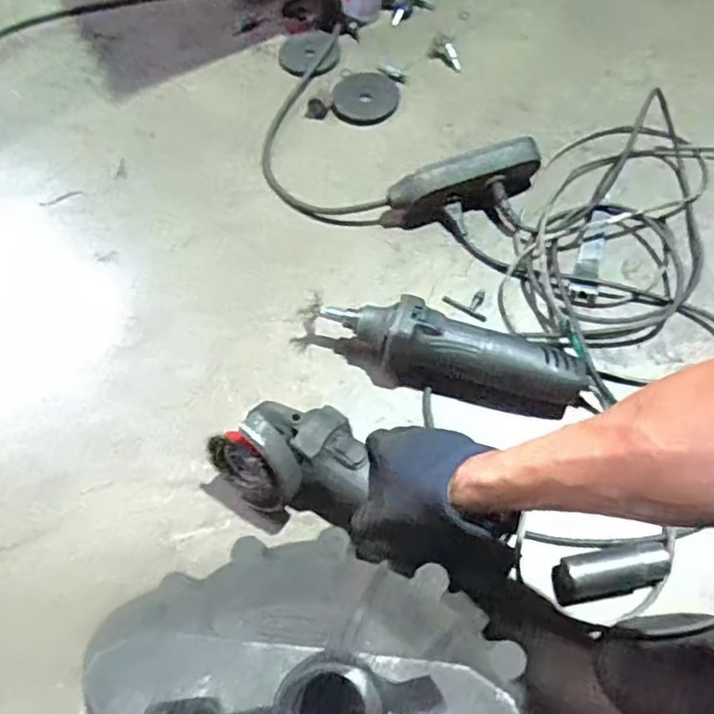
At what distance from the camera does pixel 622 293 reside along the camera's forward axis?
674 mm

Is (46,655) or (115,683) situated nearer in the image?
(115,683)

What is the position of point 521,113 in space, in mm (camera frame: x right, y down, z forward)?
(222, -330, 832)

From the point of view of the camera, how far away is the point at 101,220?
2.530 feet

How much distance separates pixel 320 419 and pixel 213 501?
13.8cm

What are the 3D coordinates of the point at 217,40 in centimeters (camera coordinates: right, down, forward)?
(-21.0, -47.7, 92.8)

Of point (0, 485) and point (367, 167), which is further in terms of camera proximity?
point (367, 167)

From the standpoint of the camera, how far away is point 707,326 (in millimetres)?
655

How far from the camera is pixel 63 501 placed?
601 millimetres

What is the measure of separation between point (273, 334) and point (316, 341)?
0.163 feet

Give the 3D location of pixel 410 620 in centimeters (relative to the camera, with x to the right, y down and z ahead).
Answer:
(3.6, 17.8, 41.5)

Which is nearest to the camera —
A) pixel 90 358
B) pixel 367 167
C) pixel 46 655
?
pixel 46 655

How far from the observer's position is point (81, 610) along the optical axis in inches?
21.86

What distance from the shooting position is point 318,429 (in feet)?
1.823

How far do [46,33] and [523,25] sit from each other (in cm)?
72.4

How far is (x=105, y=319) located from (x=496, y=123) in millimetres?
556

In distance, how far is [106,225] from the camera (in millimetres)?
767

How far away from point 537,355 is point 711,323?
8.47 inches

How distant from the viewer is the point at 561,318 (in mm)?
663

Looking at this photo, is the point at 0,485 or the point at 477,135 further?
the point at 477,135

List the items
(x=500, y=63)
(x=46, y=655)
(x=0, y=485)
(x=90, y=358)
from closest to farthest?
(x=46, y=655)
(x=0, y=485)
(x=90, y=358)
(x=500, y=63)

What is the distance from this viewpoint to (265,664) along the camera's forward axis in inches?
14.45

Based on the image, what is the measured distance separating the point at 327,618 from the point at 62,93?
82.9cm
